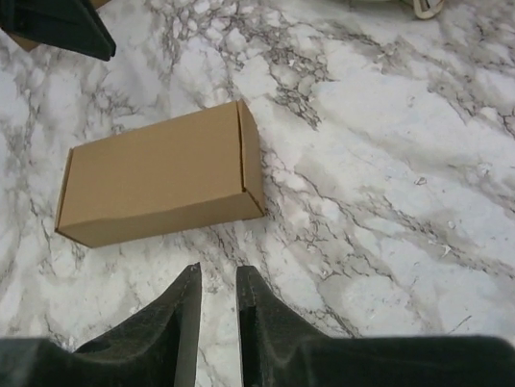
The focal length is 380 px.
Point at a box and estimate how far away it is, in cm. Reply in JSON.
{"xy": [186, 172], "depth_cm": 31.1}
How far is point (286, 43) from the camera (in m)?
0.402
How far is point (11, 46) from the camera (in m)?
0.609
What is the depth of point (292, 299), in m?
0.294
